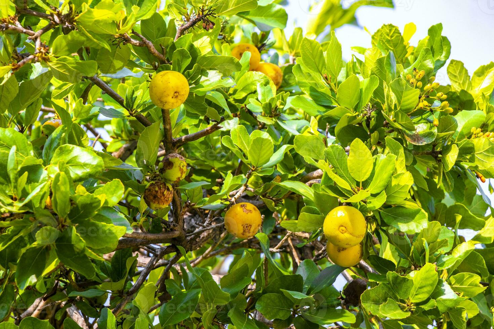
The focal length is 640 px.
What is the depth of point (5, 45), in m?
0.918
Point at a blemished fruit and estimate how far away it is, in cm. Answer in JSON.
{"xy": [344, 226], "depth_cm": 98.7}
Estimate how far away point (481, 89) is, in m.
1.347
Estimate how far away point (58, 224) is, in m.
0.863
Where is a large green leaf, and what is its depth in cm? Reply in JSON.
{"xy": [78, 161], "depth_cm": 90.3}
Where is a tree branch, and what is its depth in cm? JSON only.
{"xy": [117, 98], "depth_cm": 109.9}
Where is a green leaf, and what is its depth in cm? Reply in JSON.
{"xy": [328, 316], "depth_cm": 105.7}
